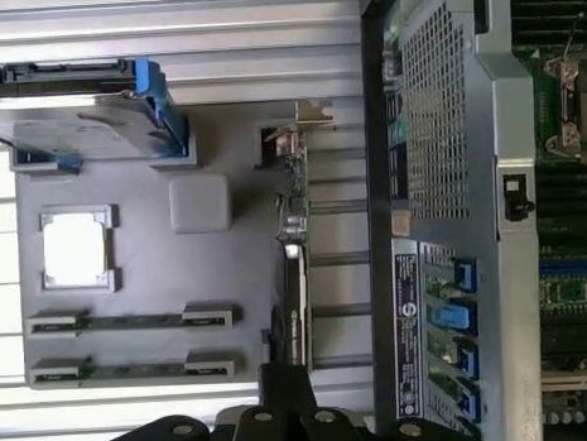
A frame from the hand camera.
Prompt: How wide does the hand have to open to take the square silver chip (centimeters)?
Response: 4.8

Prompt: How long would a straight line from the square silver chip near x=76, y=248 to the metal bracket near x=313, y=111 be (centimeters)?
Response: 20.2

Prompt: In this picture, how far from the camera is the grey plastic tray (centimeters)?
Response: 37.0

